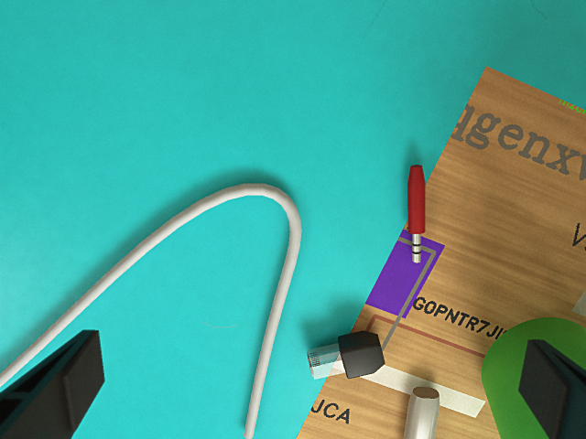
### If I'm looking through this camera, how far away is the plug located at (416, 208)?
Estimated at 20.2 cm.

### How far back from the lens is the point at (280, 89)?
Its depth is about 19.5 cm.

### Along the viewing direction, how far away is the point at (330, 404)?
The depth is 24.3 cm.

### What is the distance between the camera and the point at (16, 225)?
I'd say 21.4 cm.

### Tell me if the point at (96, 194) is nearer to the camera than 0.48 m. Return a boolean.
True

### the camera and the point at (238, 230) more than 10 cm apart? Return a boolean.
True

